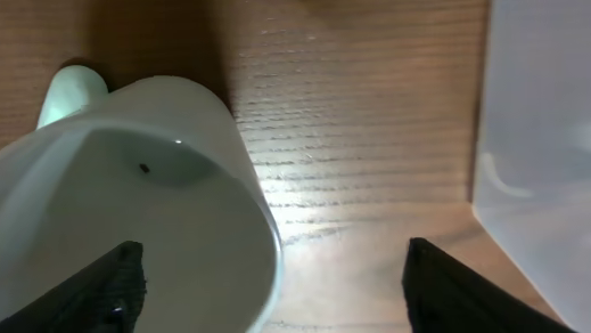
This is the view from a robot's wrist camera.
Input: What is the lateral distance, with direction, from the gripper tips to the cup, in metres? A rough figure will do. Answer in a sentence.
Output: It comes to 0.06 meters left.
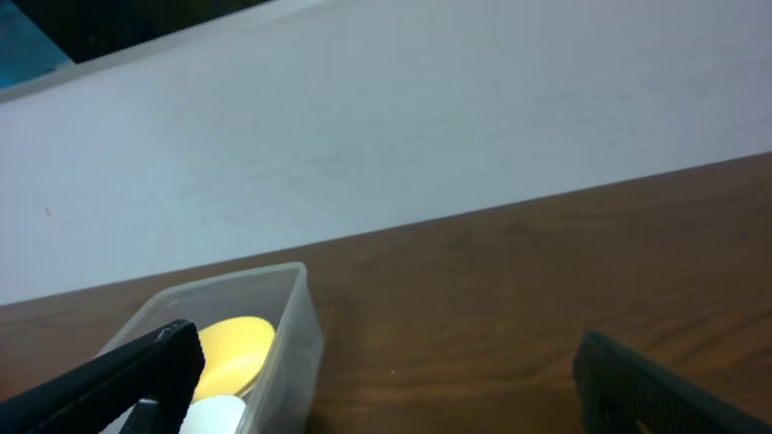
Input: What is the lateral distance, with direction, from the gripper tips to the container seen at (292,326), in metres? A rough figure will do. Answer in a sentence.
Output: It comes to 0.08 meters left.
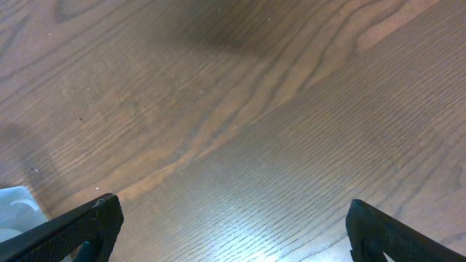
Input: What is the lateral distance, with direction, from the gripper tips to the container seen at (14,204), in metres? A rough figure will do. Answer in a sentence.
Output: It comes to 0.29 meters left.
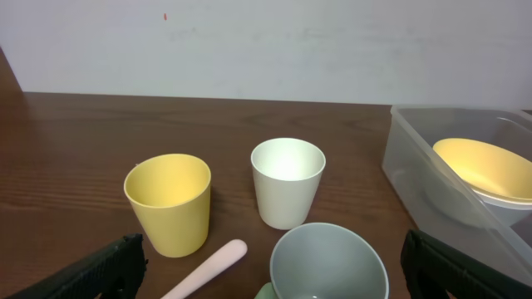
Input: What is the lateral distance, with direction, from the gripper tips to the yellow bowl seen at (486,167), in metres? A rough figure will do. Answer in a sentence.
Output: It comes to 0.29 meters right.
